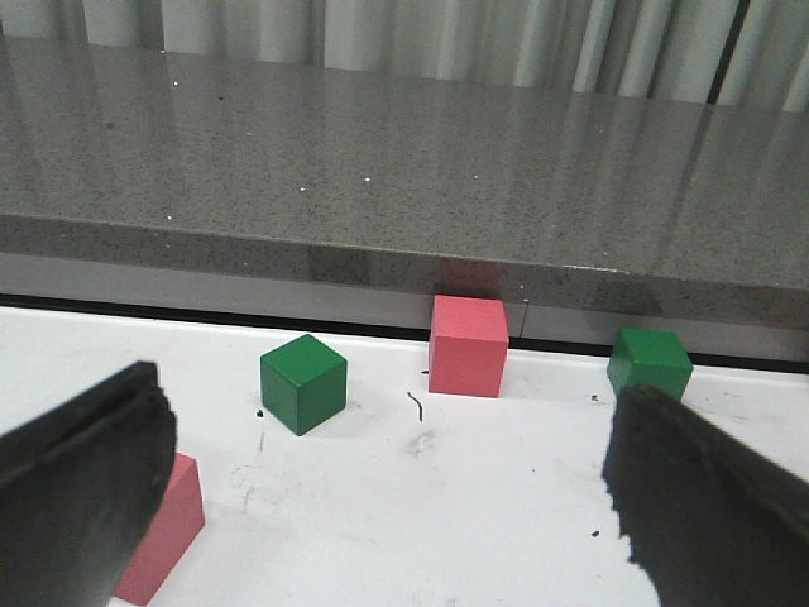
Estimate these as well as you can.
Question: Sweeping the pink cube at (470, 331) closer to the green cube at (305, 372): fingers go on which side of the pink cube at (470, 331), right or left, in the camera view? Answer in JSON.
Answer: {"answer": "right"}

Question: From the camera's view, which way should the pink cube at (470, 331) not be slid if it is meant to get closer to the green cube at (305, 372) sideways: right or left? Answer in JSON.
Answer: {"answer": "right"}

